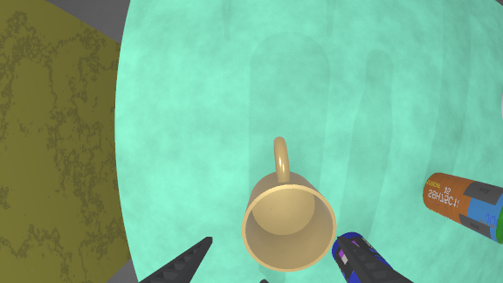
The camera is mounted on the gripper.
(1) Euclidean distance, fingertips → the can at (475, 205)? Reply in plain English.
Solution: Distance is 19.9 centimetres.
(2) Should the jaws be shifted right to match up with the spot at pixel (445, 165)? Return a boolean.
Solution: True
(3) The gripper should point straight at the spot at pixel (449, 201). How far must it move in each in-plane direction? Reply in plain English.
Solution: 19.6 centimetres right and 1.3 centimetres up should do it.
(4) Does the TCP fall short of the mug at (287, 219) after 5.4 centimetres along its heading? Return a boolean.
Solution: True
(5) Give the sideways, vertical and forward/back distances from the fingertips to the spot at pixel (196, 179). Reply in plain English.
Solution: 8.8 centimetres left, 3.1 centimetres up and 9.0 centimetres forward in the gripper frame.
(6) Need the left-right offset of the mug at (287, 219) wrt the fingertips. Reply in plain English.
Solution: 1.5 centimetres right, approximately.
